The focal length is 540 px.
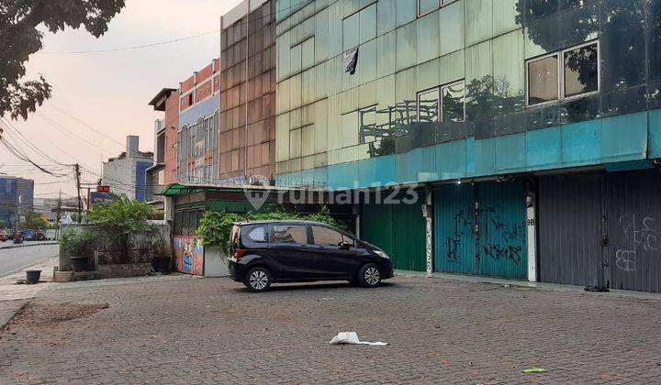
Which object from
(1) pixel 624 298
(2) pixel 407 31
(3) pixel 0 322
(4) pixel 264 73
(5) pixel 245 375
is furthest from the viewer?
(4) pixel 264 73

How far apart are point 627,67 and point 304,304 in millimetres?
8872

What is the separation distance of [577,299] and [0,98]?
451 inches

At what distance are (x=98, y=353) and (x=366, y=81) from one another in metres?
16.0

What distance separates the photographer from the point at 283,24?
28000mm

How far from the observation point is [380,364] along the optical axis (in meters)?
6.38

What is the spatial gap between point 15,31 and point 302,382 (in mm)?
5305

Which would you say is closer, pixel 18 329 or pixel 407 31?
pixel 18 329

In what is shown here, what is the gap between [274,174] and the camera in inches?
1103

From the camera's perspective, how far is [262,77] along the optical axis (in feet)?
100

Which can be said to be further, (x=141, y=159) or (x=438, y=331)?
(x=141, y=159)

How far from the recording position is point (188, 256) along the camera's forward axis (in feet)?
69.2

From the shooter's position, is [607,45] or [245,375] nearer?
[245,375]

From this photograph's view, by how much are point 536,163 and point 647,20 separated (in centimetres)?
403

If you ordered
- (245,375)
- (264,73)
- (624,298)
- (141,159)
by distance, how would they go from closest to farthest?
(245,375)
(624,298)
(264,73)
(141,159)

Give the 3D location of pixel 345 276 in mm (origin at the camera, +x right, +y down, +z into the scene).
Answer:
(398, 2208, 14266)

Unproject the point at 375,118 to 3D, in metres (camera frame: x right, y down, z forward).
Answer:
(1.69, -2.80, 20.58)

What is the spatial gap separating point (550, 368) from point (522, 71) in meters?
10.5

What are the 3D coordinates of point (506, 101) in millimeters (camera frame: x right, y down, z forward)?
(4880, -2536, 15062)

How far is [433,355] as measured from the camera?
684 cm

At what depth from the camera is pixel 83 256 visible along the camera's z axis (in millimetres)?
20750

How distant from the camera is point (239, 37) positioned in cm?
3384

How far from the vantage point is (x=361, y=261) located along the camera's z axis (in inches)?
564
